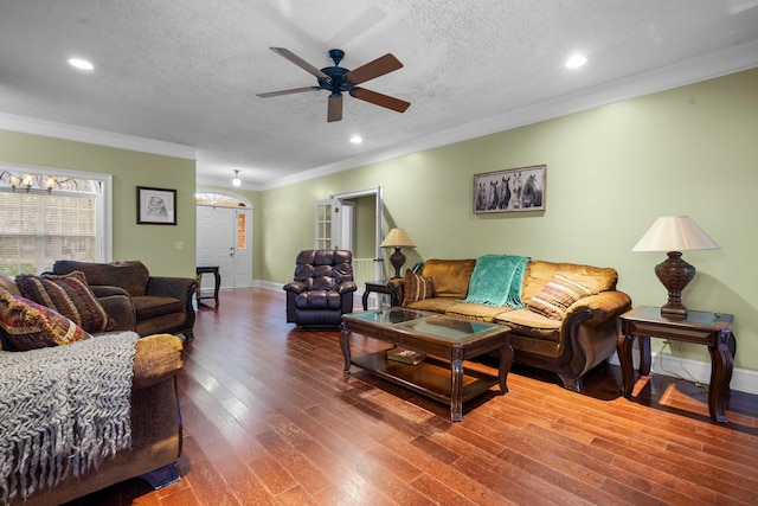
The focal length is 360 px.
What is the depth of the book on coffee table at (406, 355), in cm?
307.0
